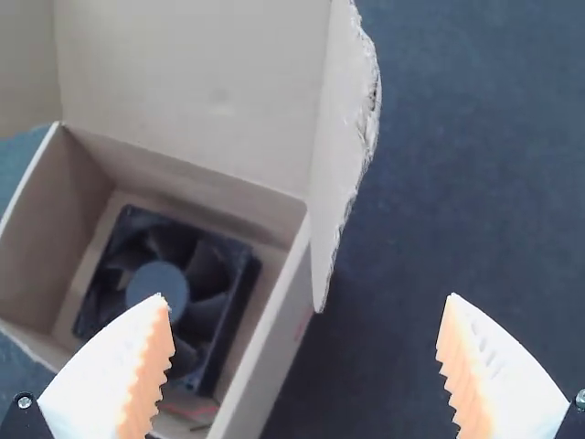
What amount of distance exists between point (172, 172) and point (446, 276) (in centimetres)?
17.4

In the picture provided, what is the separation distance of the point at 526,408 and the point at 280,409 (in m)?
0.21

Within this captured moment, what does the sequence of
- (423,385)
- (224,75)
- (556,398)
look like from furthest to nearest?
(423,385), (224,75), (556,398)

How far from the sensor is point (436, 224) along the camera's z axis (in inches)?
12.26

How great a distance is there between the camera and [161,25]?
20.9cm

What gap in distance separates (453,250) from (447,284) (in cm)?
2.3

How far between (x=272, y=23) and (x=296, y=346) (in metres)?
0.18

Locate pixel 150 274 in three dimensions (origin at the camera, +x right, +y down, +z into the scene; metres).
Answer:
(-0.088, 0.026, 0.288)

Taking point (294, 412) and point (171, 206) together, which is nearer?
point (294, 412)

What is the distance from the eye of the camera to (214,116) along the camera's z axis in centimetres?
22.5

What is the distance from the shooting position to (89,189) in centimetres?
31.7

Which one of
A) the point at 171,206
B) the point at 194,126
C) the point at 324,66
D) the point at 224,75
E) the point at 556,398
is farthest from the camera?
the point at 171,206

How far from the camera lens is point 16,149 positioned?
0.39 metres

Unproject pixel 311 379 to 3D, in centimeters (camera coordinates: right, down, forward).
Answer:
(0.7, 8.7, 28.5)

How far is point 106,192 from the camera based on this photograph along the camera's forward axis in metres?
0.34

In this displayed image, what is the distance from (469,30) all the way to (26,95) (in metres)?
0.34

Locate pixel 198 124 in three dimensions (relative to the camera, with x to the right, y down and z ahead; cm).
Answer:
(-4.8, -5.0, 23.1)

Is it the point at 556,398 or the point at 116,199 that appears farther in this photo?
the point at 116,199

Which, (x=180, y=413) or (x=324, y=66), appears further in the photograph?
(x=180, y=413)

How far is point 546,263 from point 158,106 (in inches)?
9.88

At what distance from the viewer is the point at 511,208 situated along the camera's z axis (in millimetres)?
309

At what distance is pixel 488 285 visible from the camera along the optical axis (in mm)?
292

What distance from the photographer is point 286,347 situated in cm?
25.7
